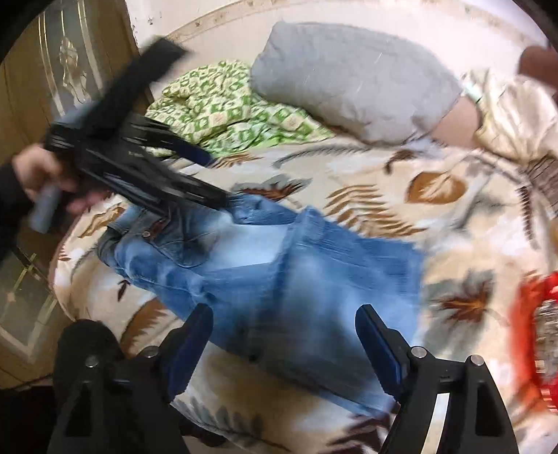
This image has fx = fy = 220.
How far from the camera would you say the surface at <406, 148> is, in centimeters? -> around 43.6 cm
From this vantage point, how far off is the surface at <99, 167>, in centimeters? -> around 9.8 cm
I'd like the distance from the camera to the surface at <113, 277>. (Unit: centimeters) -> around 29.3 cm
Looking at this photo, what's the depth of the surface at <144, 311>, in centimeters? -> around 24.4 cm
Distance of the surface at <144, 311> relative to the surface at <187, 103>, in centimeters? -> around 66.8 cm
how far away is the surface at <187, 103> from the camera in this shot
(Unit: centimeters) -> around 62.8 cm
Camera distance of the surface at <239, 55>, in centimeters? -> around 72.4 cm
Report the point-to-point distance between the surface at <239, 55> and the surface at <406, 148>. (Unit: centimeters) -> around 76.0 cm
